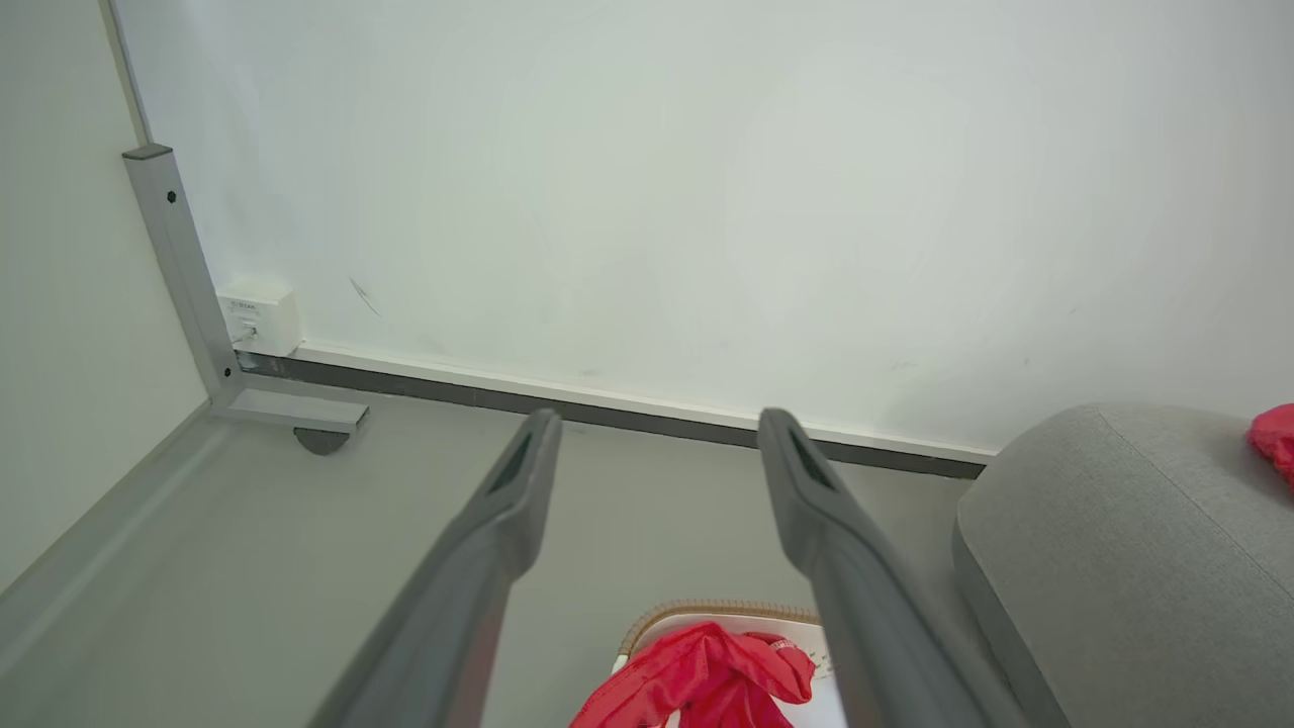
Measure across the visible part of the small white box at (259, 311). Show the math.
True span: about 11.0 cm
Edge pixels: (251, 280), (272, 355)
Span in pixels = sqrt((272 - 251)^2 + (355 - 280)^2) = 78 px
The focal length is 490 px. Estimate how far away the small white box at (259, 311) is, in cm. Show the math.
Distance = focal length * true span / span in pixels = 490 * 11.0 / 78 = 69.1 cm
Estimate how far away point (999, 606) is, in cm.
58.1
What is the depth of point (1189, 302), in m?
0.721
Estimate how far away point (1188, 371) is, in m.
0.795
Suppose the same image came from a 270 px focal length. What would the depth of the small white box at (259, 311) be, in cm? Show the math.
Distance = focal length * true span / span in pixels = 270 * 11.0 / 78 = 38.1 cm
